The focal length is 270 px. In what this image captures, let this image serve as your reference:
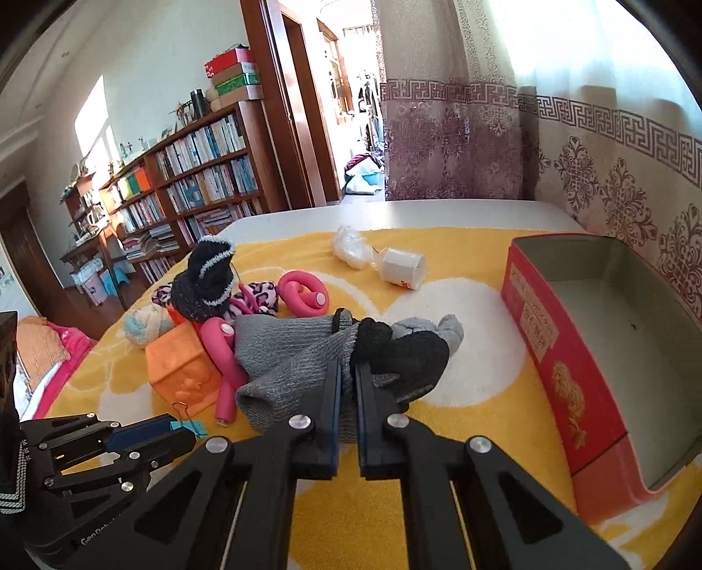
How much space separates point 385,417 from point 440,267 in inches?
9.86

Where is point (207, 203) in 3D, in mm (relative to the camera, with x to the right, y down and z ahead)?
(-861, -591, 1435)

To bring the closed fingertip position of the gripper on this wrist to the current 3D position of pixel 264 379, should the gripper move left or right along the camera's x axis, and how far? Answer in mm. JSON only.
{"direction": "left", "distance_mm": 46}

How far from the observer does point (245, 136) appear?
3.611ft

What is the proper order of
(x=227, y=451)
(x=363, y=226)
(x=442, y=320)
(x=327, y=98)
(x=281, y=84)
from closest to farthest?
(x=227, y=451) < (x=442, y=320) < (x=363, y=226) < (x=281, y=84) < (x=327, y=98)

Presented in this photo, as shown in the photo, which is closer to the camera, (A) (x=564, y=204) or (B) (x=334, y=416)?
(B) (x=334, y=416)

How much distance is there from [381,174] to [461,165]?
2.791 metres

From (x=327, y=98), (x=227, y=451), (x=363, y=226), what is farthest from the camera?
(x=327, y=98)

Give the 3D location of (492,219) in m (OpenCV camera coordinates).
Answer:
(0.249, -0.135, 0.393)

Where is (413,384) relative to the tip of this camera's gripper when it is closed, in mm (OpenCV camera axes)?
(34, 8, 3)

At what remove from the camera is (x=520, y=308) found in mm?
196

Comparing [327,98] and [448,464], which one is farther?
[327,98]

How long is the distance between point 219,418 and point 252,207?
57.98 inches

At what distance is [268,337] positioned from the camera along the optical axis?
6.99 inches

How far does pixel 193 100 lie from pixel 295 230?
1281 mm

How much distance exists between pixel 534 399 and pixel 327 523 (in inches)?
6.21

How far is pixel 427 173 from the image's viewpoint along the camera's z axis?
553 mm

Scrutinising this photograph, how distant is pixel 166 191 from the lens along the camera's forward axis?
1.416 metres

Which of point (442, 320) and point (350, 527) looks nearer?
point (350, 527)

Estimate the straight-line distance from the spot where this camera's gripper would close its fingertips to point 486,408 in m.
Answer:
0.104

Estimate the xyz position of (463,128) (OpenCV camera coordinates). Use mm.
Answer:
(279, -404, 497)

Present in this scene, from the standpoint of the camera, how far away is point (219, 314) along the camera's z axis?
200 mm

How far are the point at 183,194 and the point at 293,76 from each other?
1.011m

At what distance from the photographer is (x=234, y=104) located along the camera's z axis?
968mm

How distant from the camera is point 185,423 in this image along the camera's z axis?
0.519 ft

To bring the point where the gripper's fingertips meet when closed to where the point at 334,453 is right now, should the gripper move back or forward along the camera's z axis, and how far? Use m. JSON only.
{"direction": "back", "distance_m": 0.059}

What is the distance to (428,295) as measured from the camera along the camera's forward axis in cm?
26.2
